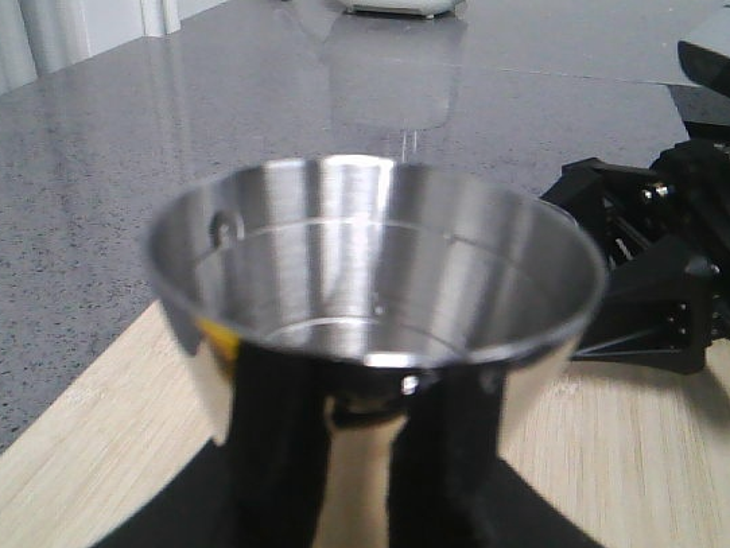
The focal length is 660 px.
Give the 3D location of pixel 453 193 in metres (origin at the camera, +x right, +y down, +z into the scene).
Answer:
(0.015, -0.014, 0.114)

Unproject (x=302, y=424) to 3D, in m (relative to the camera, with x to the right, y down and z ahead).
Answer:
(-0.006, 0.014, 0.064)

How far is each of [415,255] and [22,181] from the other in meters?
0.43

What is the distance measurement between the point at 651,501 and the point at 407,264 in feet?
0.54

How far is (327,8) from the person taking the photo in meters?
1.00

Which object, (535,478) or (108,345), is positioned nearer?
(535,478)

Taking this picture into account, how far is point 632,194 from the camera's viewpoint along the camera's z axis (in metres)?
0.31

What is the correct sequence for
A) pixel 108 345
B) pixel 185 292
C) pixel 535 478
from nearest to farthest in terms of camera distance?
pixel 185 292
pixel 535 478
pixel 108 345

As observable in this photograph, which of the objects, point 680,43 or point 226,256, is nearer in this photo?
point 226,256

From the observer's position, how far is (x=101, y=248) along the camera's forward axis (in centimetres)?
39.4

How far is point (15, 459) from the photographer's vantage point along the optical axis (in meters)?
0.24

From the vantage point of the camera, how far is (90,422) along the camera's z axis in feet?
0.84

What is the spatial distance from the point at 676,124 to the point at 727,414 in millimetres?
417

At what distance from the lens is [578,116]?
628 millimetres

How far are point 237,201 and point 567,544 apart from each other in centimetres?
6.8

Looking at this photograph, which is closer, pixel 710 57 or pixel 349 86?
pixel 710 57

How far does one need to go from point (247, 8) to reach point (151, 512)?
1.02m

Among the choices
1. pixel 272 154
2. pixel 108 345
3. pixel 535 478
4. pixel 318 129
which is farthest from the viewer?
pixel 318 129

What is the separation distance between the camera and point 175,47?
2.548 feet

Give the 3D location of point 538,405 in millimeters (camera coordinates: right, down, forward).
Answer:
(69, 53, 272)

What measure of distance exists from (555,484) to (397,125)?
0.41 metres

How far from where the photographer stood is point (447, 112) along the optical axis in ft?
2.05

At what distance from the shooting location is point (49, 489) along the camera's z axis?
230 millimetres
